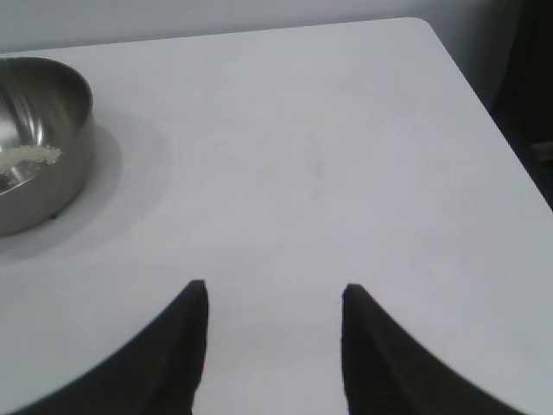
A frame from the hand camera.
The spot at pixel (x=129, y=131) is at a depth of 457 mm.
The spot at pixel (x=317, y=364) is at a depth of 297 mm.
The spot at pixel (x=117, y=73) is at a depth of 527 mm.
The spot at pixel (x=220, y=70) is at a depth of 526 mm.
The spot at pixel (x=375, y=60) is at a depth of 528 mm.
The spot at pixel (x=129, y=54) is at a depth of 553 mm.
